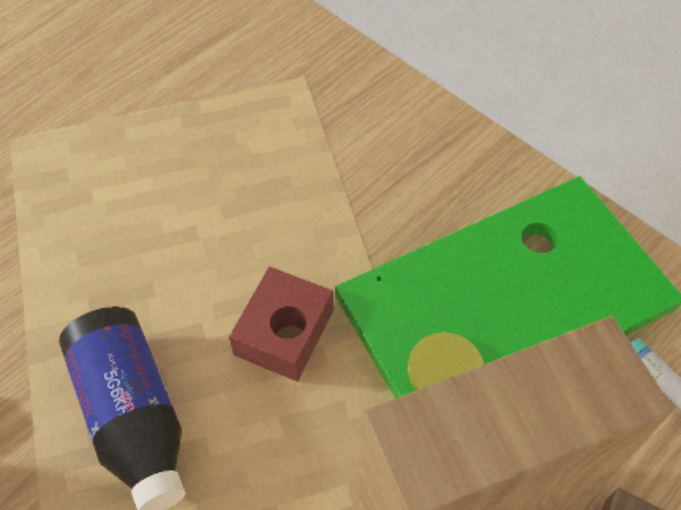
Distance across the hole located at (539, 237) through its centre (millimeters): 27
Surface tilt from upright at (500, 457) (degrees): 90
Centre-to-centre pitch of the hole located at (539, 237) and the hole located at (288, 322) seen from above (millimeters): 200
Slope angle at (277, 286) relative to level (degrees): 0
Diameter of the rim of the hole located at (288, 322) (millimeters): 25
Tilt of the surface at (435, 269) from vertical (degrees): 90
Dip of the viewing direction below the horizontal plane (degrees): 58
